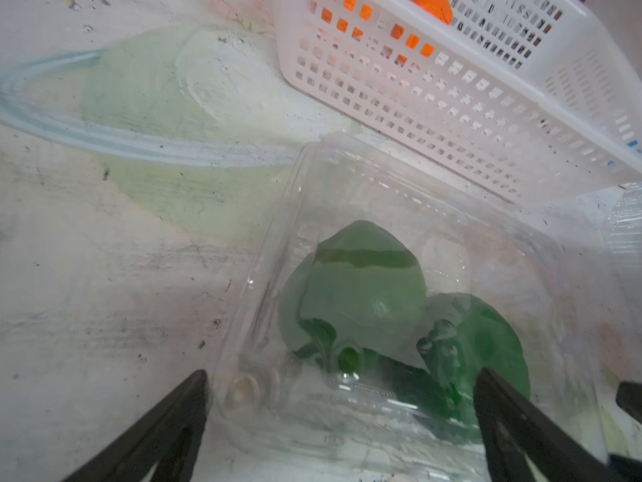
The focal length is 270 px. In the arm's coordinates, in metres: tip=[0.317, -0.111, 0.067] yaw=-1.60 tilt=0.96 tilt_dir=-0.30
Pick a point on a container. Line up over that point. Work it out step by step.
Container: at (302, 412)
Spot straight below the gripper: (306, 381)
Error right in the picture: about -0.001 m
Error up in the picture: about -0.013 m
Picture right, in the arm's axes = (cos(yaw), sin(yaw)) = (cos(-1.60), sin(-1.60)) = (-0.029, -1.000)
Picture up, in the arm's axes = (-sin(yaw), cos(yaw)) = (1.000, -0.029)
Move = error right * picture right + error up * picture up = -0.001 * (-0.029, -1.000) + (-0.013) * (1.000, -0.029) = (-0.013, 0.001) m
Target = tip + move = (0.317, -0.111) + (-0.013, 0.001) = (0.304, -0.110) m
Length of the move = sqrt((-0.013)^2 + 0.001^2) = 0.013 m
Lined up already (within 0.02 m)? 0.013 < 0.02, so yes
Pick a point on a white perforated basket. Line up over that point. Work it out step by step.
White perforated basket: at (511, 92)
Spot straight below the gripper: (306, 381)
Error right in the picture: about 0.101 m
Error up in the picture: about 0.151 m
Picture right, in the arm's axes = (cos(yaw), sin(yaw)) = (cos(-1.60), sin(-1.60)) = (-0.029, -1.000)
Picture up, in the arm's axes = (-sin(yaw), cos(yaw)) = (1.000, -0.029)
Move = error right * picture right + error up * picture up = 0.101 * (-0.029, -1.000) + 0.151 * (1.000, -0.029) = (0.148, -0.105) m
Target = tip + move = (0.317, -0.111) + (0.148, -0.105) = (0.465, -0.216) m
Length of the move = sqrt(0.148^2 + (-0.105)^2) = 0.181 m
Lined up already (within 0.02 m)? 0.181 >= 0.02, so no
